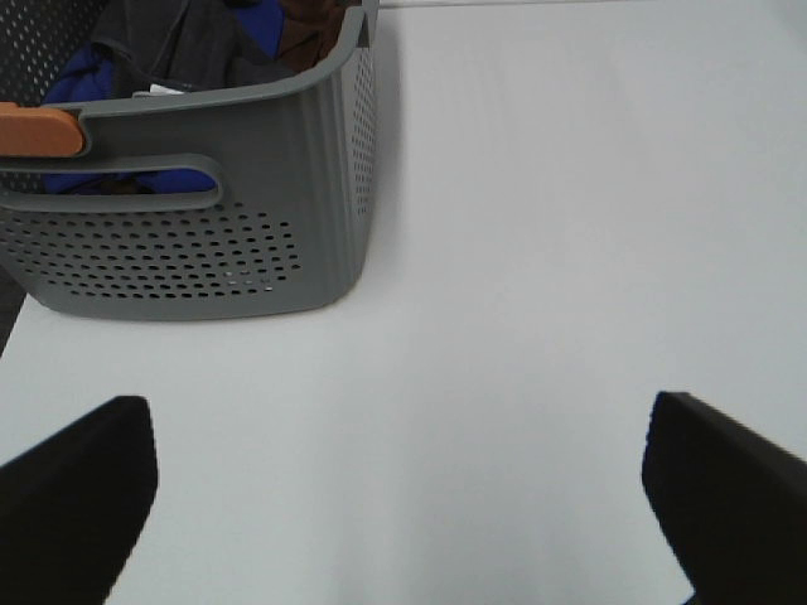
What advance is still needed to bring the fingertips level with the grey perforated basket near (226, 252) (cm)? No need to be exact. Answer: 24 cm or so.
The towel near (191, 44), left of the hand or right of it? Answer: left
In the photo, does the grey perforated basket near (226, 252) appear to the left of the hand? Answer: yes
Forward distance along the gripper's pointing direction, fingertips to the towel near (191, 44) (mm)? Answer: Still 406 mm.
